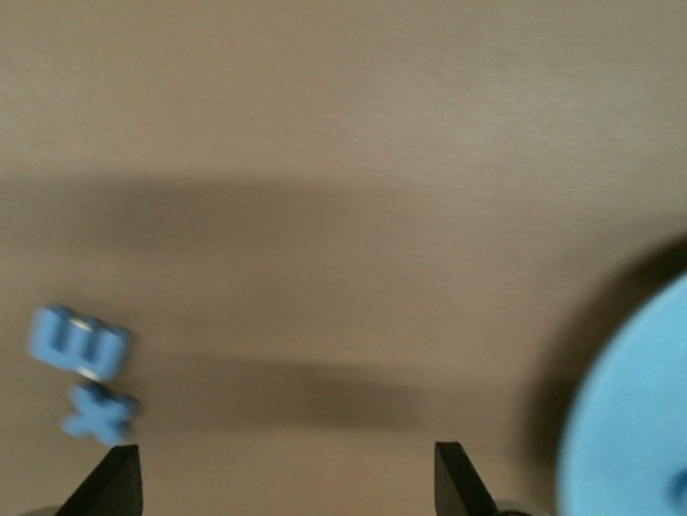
the point at column 136, row 326 z distance from camera:
215 mm
the point at column 675, row 249 distance from the point at column 344, row 12:
162 mm
the point at column 76, row 126 distance from lens:
201 mm
